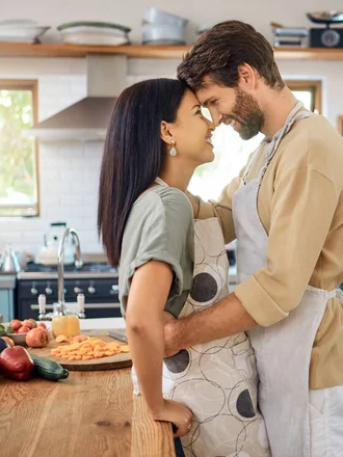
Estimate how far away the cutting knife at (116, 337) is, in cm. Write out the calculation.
Edges: (108, 334), (127, 338)
Actual span across the line of sight ≈ 7.1 cm
Span in the image = √((127 - 108)² + (338 - 334)²) = 19 px
Focal length ≈ 730 px
Depth = focal length · actual span / span in the image = 730 · 7.1 / 19 = 272.8 cm
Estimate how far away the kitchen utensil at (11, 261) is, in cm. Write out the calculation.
Edges: (9, 247), (9, 272)
Actual span across the line of sight ≈ 16.7 cm
Span in the image = 272 - 247 = 25 px
Depth = focal length · actual span / span in the image = 730 · 16.7 / 25 = 487.6 cm
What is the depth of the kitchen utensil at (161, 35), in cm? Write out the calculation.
Edges: (142, 34), (185, 35)
Actual span across the line of sight ≈ 29.2 cm
Span in the image = √((185 - 142)² + (35 - 34)²) = 43 px
Depth = focal length · actual span / span in the image = 730 · 29.2 / 43 = 495.7 cm
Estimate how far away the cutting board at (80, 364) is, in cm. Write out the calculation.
Edges: (30, 352), (126, 342)
Actual span across the line of sight ≈ 30.4 cm
Span in the image = √((126 - 30)² + (352 - 342)²) = 97 px
Depth = focal length · actual span / span in the image = 730 · 30.4 / 97 = 228.8 cm
